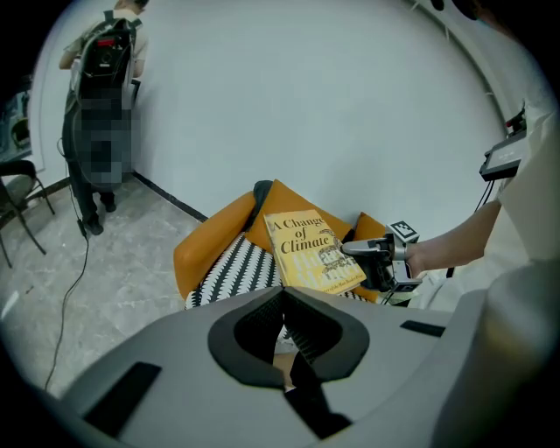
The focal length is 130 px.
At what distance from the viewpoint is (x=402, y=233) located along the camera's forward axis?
22.6 cm

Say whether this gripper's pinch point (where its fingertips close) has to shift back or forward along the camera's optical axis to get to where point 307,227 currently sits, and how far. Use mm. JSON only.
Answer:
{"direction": "forward", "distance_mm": 202}

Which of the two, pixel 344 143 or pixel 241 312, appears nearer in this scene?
pixel 241 312

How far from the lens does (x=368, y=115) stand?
435 mm

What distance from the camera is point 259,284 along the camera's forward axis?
19.98 inches

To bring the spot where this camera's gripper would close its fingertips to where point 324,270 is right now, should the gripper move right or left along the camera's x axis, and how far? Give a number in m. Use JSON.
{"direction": "right", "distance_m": 0.072}

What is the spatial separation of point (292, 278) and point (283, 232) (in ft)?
0.367

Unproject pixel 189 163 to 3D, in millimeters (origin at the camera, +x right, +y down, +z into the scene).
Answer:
(-550, -366, 669)

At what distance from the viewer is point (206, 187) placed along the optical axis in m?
0.745

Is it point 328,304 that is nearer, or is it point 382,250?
point 328,304

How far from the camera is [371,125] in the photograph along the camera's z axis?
45.5 centimetres

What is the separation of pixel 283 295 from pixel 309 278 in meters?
0.130

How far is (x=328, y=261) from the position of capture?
0.242 m

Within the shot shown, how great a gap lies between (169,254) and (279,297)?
2.810ft

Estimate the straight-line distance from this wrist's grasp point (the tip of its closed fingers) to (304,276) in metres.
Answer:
0.116

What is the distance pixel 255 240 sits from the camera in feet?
2.120

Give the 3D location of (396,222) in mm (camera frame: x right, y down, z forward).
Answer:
(278, -2, 255)

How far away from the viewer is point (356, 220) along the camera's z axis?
0.703 meters

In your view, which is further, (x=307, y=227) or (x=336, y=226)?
(x=336, y=226)

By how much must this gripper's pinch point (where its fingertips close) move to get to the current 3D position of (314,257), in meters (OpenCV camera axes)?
(0.058, 0.013, 0.136)

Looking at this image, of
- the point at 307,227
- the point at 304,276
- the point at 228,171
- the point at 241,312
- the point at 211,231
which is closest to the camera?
the point at 241,312

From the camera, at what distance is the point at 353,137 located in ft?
1.671

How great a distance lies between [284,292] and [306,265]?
5.68 inches

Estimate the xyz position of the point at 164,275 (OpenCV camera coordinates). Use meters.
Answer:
(-0.623, 0.279, 0.547)

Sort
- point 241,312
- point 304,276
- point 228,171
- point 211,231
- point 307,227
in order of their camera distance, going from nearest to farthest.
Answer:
point 241,312
point 304,276
point 307,227
point 211,231
point 228,171

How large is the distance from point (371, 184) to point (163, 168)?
1.287 meters

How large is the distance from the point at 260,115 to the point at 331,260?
26.75 inches
